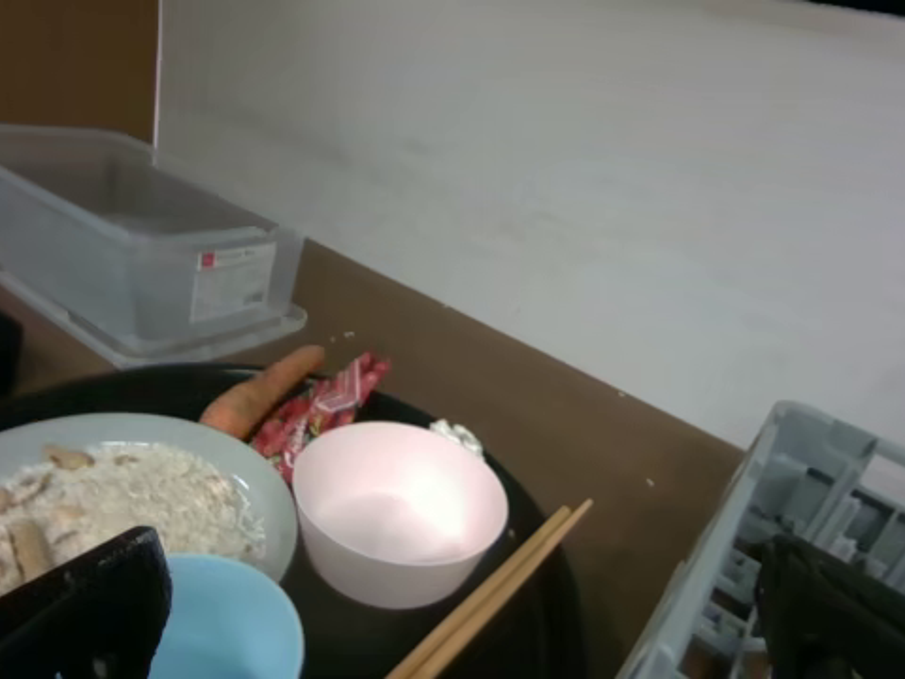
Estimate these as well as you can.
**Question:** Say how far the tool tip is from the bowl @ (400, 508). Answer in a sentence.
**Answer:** The gap from the gripper tips to the bowl @ (400, 508) is around 0.306 meters.

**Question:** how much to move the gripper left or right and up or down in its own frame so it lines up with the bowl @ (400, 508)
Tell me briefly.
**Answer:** Go 0.036 meters to the left and 0.190 meters down.

